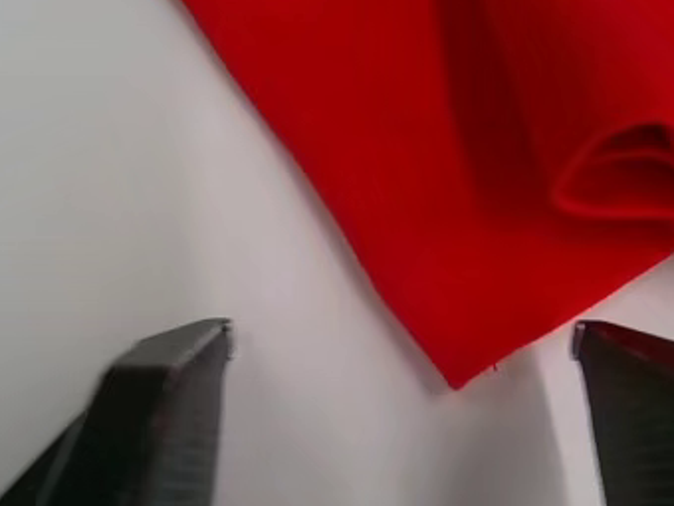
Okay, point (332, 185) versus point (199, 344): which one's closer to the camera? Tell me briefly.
Point (199, 344), it seems.

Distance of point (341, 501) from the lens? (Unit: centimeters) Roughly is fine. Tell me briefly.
10 cm.

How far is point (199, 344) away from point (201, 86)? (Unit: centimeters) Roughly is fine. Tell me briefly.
Looks like 5 cm.

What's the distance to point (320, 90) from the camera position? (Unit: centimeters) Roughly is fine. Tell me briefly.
About 12 cm.

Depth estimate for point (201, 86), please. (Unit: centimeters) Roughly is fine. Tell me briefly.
Estimated at 12 cm.

